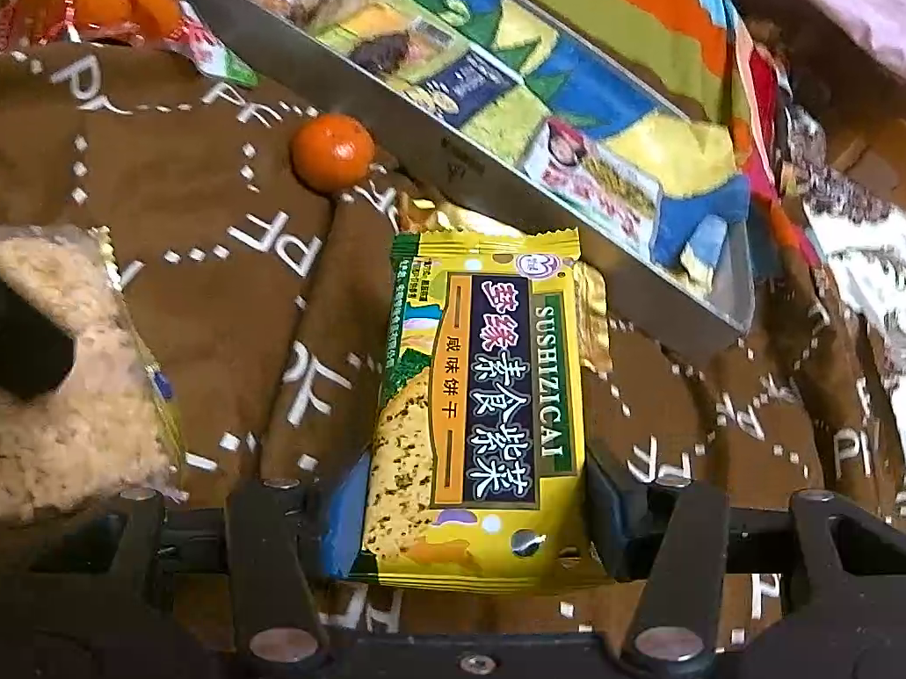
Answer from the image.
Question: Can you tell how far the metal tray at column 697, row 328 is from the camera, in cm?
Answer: 31.7 cm

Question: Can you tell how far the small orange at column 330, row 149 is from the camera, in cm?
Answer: 26.2 cm

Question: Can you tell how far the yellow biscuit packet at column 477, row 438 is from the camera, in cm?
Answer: 13.7 cm

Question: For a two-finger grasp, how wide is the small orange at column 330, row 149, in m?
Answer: 0.035 m

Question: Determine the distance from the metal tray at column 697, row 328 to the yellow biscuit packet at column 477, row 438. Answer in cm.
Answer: 21.1 cm

